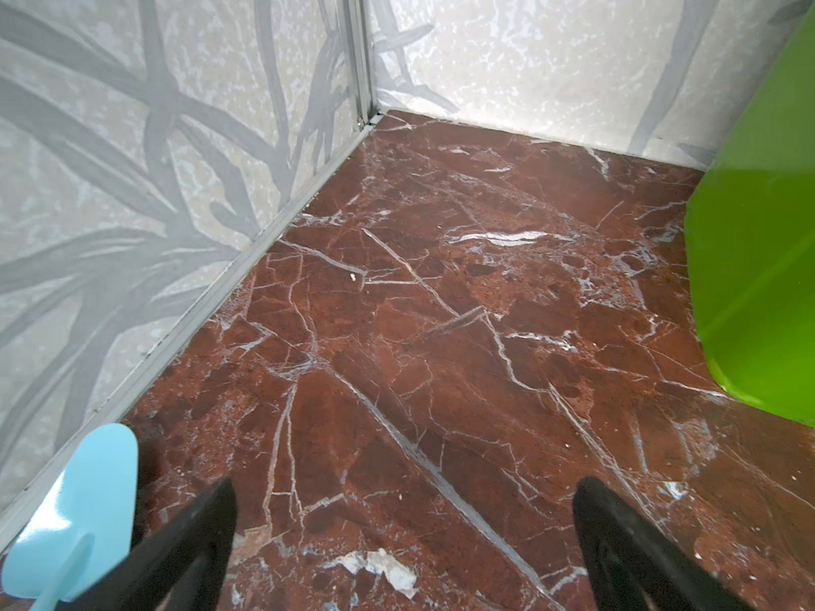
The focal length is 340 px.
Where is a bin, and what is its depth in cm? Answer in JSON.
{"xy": [791, 238], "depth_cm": 20.8}
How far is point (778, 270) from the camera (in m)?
0.212
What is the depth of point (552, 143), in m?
0.442
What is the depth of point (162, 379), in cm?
27.3
